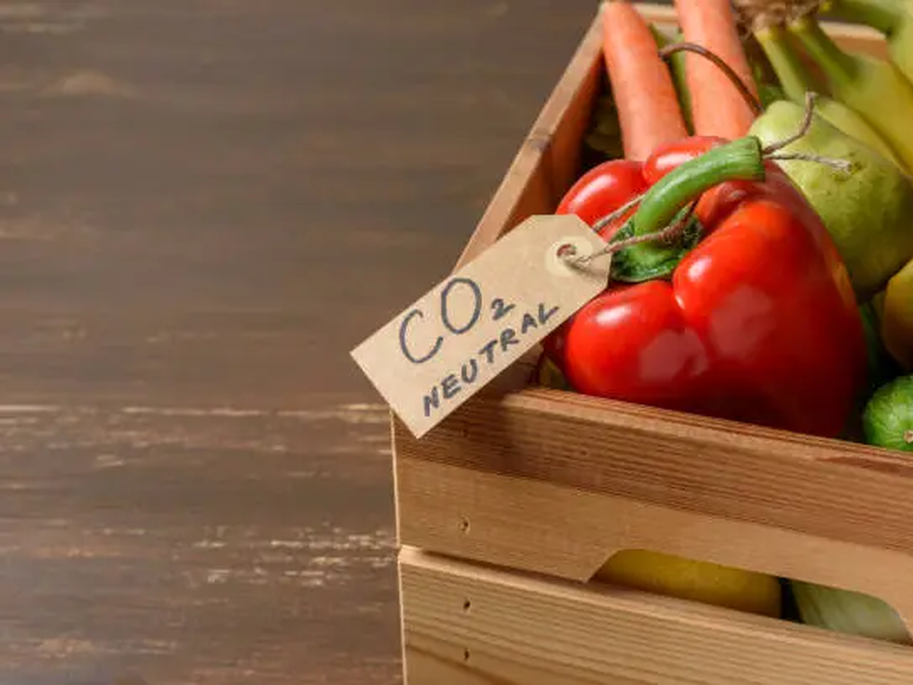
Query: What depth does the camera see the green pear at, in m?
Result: 0.617m.
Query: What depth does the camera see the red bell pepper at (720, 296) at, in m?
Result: 0.556m.
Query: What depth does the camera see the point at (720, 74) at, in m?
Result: 0.726m.
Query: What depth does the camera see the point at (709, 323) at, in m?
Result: 0.559m.
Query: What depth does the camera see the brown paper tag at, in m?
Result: 0.568m.
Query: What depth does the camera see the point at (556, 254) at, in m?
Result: 0.579m.
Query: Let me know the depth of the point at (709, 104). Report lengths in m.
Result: 0.719m.
